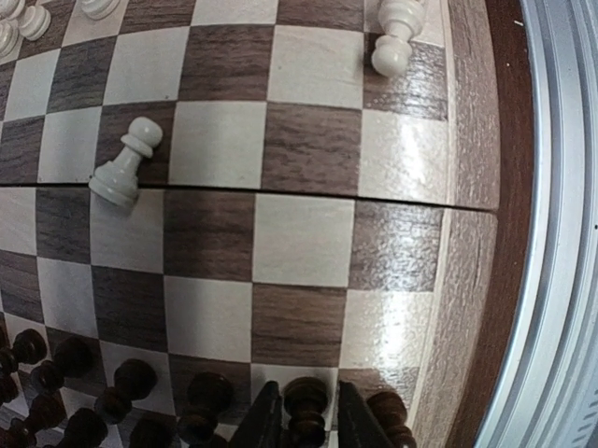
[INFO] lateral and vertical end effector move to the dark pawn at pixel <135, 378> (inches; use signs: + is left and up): (2.4, 0.1)
